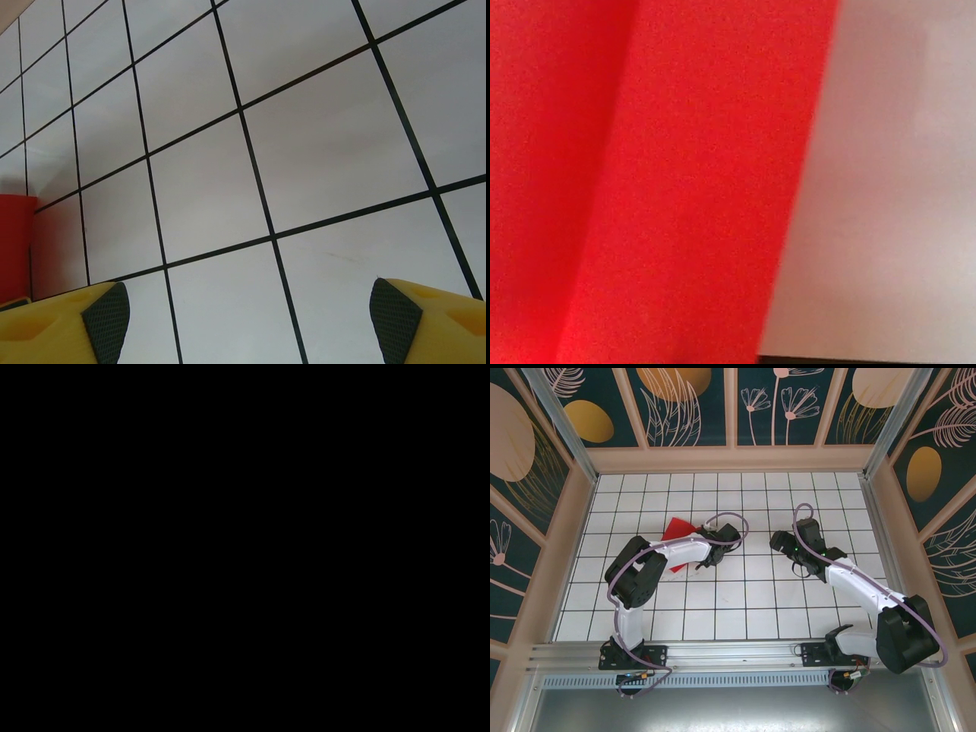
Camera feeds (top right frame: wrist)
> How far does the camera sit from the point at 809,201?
112 mm.
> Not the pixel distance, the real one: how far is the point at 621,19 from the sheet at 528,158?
Best guess: 49 mm.
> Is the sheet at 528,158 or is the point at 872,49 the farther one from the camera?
Farther: the sheet at 528,158
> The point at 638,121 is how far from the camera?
Its depth is about 130 mm.
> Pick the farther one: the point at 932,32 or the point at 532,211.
The point at 532,211, by depth.
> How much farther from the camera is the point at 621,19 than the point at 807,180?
Looks like 27 mm.
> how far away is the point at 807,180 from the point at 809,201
About 5 mm, straight-line.
